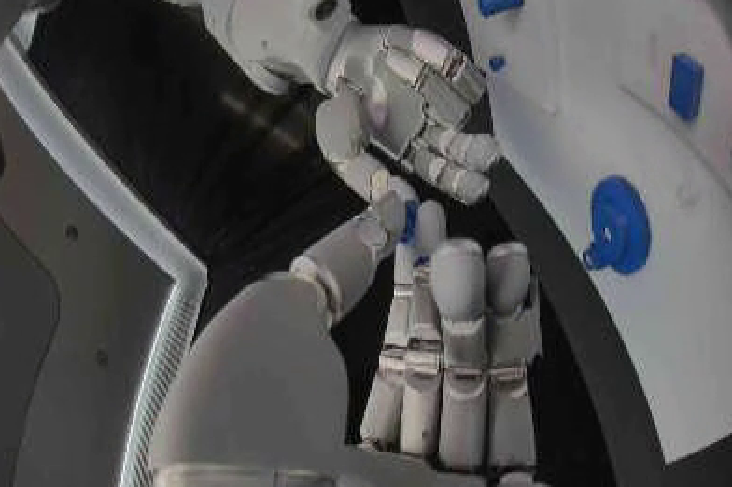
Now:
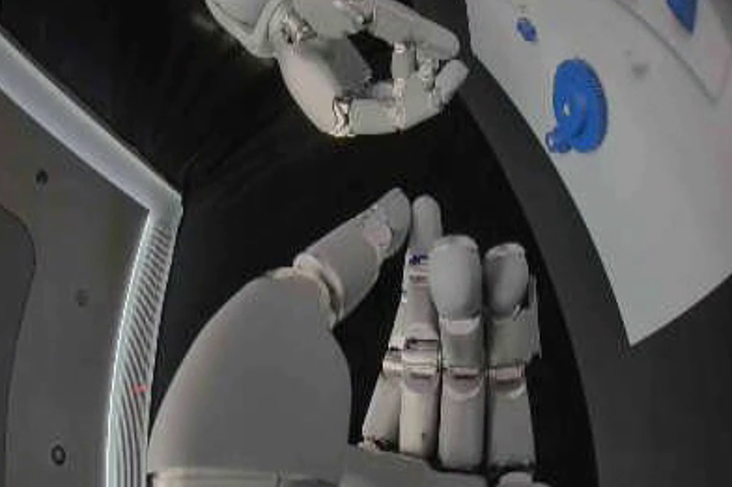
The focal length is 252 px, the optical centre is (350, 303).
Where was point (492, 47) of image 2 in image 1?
[522, 154]
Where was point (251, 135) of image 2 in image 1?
[277, 217]
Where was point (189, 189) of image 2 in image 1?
[216, 264]
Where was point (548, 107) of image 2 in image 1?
[585, 223]
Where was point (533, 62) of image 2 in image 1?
[569, 174]
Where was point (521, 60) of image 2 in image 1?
[556, 171]
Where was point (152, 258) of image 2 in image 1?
[175, 329]
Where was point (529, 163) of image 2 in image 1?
[563, 272]
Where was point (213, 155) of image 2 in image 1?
[241, 234]
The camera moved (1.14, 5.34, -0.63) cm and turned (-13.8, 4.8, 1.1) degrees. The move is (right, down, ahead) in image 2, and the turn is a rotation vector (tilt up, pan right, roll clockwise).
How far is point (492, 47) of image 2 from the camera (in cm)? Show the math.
In image 1: (522, 154)
Lens distortion: too large to triangulate
Estimated depth ~ 22.9 cm
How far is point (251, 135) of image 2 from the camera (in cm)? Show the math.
In image 1: (277, 217)
Lens distortion: too large to triangulate
Estimated depth ~ 148.4 cm
